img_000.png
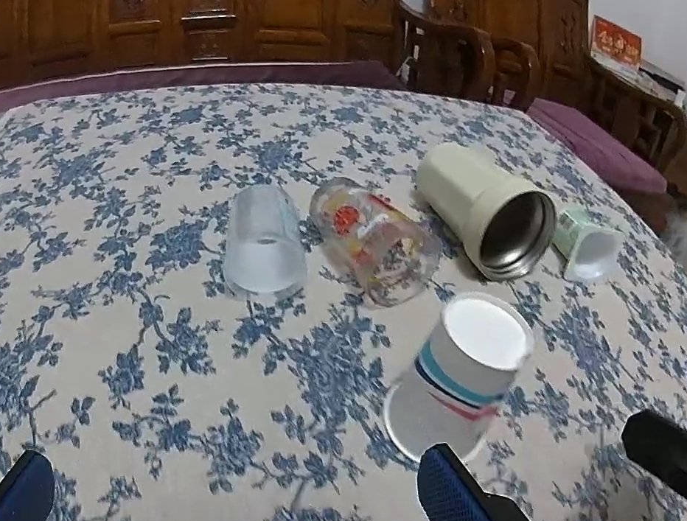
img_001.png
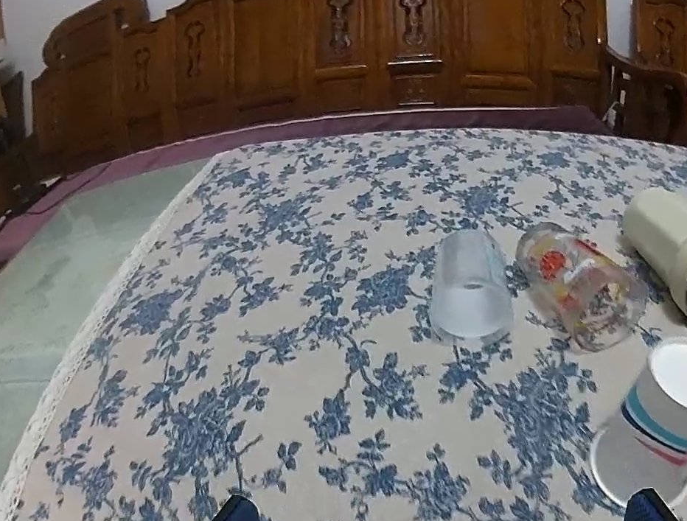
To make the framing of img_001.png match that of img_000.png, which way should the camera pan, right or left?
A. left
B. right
B
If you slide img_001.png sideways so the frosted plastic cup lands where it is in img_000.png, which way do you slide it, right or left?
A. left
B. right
A
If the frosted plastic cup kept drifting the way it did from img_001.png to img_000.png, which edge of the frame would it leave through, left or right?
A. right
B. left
B
